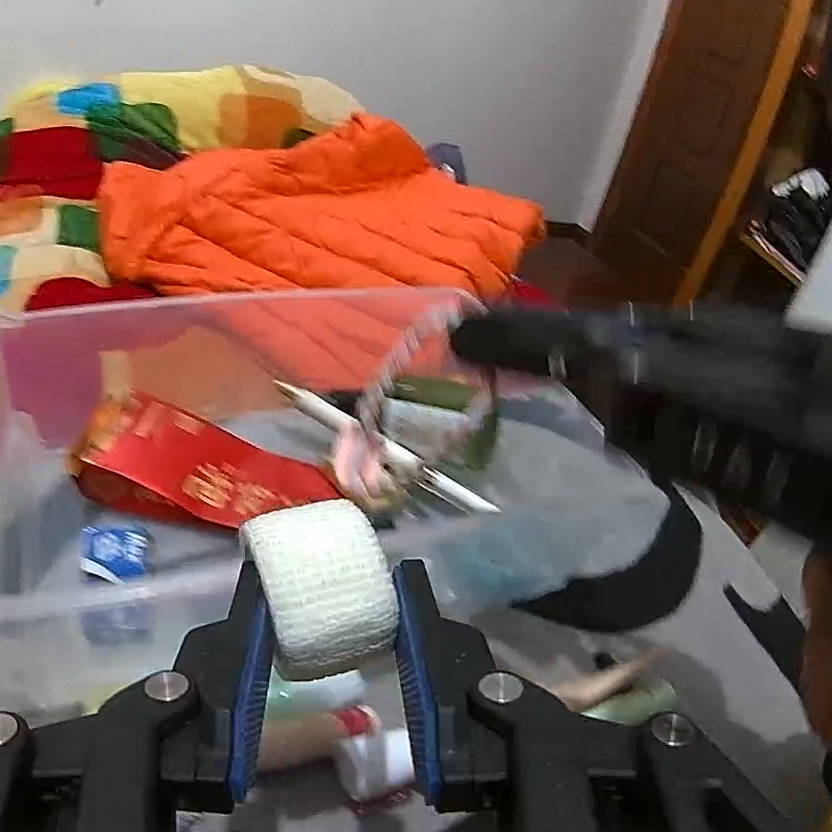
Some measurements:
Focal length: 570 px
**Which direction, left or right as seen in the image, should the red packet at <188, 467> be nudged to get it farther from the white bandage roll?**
Left.

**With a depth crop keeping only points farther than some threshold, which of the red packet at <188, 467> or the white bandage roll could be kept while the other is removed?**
The red packet.

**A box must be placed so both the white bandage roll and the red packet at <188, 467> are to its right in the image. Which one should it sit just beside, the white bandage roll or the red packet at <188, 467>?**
The red packet.

